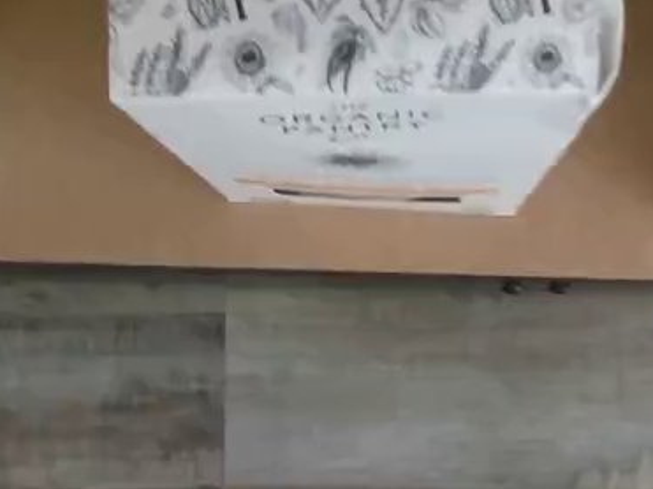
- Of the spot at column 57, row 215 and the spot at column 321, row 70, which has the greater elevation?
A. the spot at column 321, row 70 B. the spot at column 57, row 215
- A
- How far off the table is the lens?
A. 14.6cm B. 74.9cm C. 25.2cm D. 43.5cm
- D
